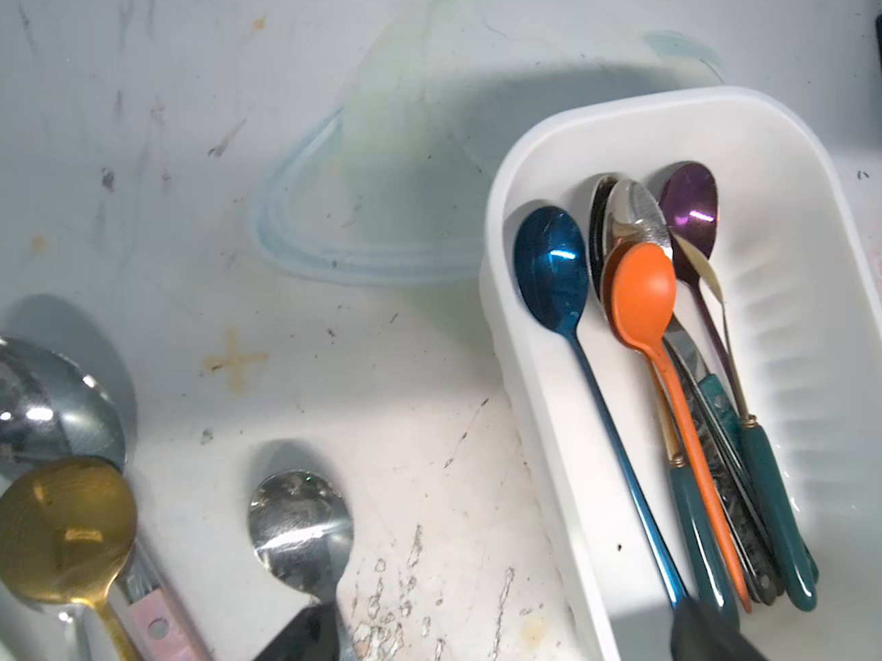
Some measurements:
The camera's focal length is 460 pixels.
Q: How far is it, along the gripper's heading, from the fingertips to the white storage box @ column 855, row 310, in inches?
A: 4.9 in
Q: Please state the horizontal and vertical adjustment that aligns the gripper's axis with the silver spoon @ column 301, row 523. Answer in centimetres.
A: left 7.6 cm; down 4.4 cm
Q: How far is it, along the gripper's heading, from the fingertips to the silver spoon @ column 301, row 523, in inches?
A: 2.5 in
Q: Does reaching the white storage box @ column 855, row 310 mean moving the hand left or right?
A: right
